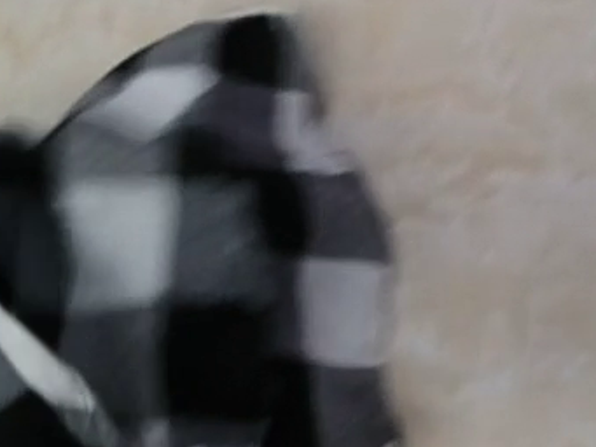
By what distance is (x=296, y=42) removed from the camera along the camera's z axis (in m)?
0.39

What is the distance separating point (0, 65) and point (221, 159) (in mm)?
166

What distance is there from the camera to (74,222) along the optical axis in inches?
10.85

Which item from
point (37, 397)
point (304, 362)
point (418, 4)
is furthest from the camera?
point (418, 4)

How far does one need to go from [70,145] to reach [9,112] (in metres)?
0.12

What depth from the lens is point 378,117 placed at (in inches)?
14.70

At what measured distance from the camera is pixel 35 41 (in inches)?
16.28

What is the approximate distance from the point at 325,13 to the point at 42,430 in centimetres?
23.5

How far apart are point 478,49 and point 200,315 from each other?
188 mm

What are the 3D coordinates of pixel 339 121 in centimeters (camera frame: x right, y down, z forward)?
(1.8, -4.3, 37.5)

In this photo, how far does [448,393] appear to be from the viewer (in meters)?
0.32

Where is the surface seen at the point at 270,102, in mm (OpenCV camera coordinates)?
(-11, -48, 348)

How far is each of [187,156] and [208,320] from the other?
0.191 ft

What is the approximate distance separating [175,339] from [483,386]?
0.400 ft

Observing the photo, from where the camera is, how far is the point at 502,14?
15.27 inches

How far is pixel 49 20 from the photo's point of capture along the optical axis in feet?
1.37

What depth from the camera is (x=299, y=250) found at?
1.091ft

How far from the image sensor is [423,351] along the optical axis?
329 mm

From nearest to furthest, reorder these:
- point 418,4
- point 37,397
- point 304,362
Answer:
point 37,397, point 304,362, point 418,4

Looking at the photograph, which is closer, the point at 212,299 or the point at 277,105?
the point at 212,299

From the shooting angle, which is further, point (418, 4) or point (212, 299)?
point (418, 4)

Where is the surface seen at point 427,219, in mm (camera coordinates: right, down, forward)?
(51, -2, 351)
